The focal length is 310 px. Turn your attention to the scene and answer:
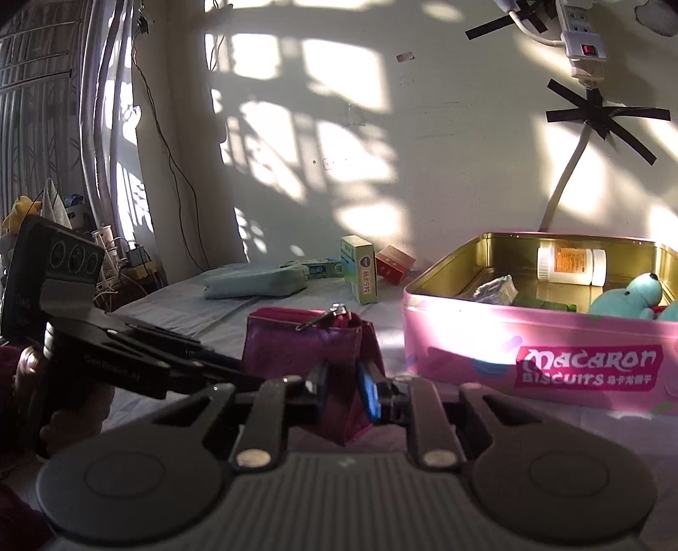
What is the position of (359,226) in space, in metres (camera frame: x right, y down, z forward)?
(0.025, -0.131, 0.627)

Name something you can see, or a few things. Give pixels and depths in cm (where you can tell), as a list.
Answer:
- turquoise plush toy (636, 297)
- orange label (570, 265): 35.4 cm
- open tin (466, 339): 21.5 cm
- small wrapped packet (494, 290): 27.0 cm
- power strip (583, 47)
- red box (394, 263): 50.3 cm

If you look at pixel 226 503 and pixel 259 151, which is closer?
pixel 226 503

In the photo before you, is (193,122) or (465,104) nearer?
(465,104)

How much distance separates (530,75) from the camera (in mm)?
345

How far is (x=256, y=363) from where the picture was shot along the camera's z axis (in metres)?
0.175

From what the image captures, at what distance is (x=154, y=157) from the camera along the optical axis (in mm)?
793

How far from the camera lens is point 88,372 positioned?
0.117 m

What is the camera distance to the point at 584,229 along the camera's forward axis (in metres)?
0.393

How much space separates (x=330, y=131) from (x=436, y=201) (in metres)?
0.256

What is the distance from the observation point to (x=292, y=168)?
66.0cm

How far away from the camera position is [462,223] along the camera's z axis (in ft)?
1.680

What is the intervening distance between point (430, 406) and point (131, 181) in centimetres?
113.0

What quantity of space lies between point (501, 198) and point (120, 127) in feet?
3.821

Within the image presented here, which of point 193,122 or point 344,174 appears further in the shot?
point 193,122

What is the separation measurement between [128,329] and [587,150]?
1.959ft

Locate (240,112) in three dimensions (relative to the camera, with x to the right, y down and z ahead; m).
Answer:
(-0.268, -0.451, 0.672)

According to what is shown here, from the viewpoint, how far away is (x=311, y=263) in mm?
601
